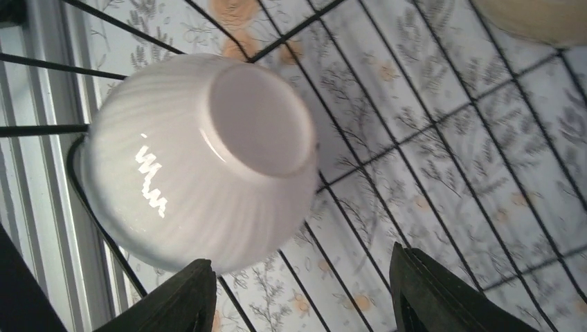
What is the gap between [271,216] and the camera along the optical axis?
0.127 meters

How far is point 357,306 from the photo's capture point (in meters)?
0.234

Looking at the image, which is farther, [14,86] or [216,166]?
[14,86]

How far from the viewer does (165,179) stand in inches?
4.33

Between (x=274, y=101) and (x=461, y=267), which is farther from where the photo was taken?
(x=461, y=267)

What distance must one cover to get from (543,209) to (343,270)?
5.80 inches

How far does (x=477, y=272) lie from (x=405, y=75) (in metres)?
0.154

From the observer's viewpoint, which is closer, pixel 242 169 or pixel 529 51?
pixel 242 169

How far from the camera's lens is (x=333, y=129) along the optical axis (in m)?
0.219

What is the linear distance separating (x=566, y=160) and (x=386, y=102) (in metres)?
0.127

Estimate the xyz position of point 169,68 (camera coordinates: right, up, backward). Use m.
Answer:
(-0.052, 0.042, -0.124)

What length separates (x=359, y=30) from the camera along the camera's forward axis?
0.208 metres

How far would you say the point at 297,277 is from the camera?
238 mm

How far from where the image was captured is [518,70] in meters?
0.197

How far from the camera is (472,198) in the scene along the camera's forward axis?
21.1cm

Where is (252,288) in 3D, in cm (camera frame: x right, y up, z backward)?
(-3.5, -9.9, -24.5)

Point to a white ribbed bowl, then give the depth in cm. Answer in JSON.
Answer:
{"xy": [201, 159], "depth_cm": 11.0}

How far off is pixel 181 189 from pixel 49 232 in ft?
0.772
